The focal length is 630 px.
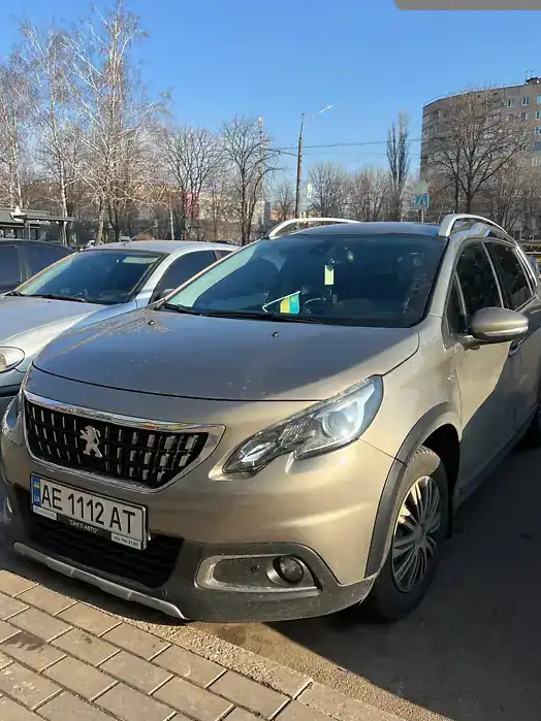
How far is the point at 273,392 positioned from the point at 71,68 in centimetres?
3124

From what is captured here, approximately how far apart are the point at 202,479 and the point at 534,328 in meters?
3.14

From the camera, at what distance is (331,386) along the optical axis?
2.35 m

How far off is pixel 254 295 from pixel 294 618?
1.88 m

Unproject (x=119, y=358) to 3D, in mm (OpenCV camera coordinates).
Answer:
(-644, -9, 2705)

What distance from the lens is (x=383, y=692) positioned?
7.72ft

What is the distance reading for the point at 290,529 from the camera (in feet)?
7.20

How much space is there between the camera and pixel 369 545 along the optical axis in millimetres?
2361

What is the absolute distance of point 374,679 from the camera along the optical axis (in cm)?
242

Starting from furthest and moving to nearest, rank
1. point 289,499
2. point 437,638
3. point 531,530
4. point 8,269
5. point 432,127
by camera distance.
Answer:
point 432,127 → point 8,269 → point 531,530 → point 437,638 → point 289,499

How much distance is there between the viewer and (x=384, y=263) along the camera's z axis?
3.55m

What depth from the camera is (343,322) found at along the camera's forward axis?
122 inches

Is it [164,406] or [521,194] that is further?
[521,194]

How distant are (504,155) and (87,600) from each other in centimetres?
4561

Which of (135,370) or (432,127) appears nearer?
(135,370)

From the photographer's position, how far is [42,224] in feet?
78.5

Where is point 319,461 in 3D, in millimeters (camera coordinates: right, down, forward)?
(173, 357, 2233)

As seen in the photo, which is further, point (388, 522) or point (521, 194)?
point (521, 194)

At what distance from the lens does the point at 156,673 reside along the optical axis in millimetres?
2422

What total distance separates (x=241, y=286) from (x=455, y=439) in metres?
1.55

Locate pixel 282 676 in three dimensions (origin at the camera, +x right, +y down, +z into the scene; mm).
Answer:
(46, 1203, 2421)

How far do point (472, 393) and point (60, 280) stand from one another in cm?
433

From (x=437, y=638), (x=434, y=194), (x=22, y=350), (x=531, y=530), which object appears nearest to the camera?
(x=437, y=638)
